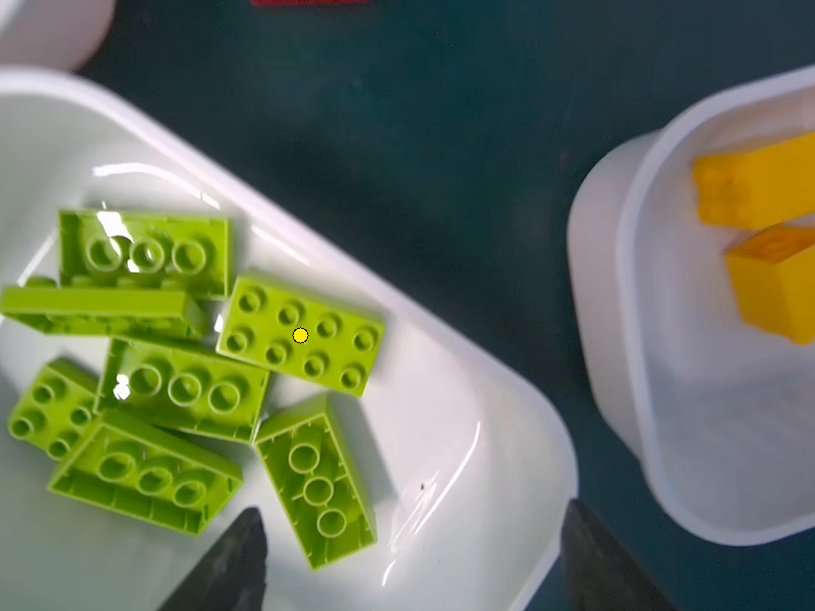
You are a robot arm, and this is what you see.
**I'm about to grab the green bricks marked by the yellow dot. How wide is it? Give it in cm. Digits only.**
3.3

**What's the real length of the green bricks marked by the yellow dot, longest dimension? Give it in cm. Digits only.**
6.3

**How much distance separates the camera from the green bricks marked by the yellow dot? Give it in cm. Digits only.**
18.3

